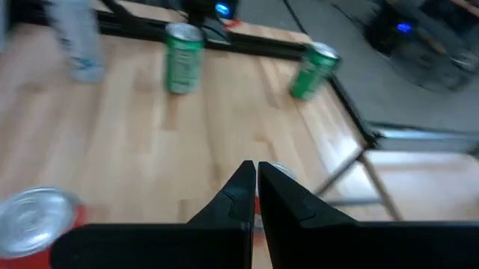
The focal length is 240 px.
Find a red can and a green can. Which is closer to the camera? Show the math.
Red can: pixel (43, 211), depth ≈ 18.7 cm
Green can: pixel (185, 45), depth ≈ 40.4 cm
Depths: 18.7 < 40.4
Closer to the camera: red can
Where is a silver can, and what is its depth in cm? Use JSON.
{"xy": [72, 17], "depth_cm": 35.5}
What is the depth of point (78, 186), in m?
0.322
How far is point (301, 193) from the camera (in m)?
0.073
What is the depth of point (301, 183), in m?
0.420
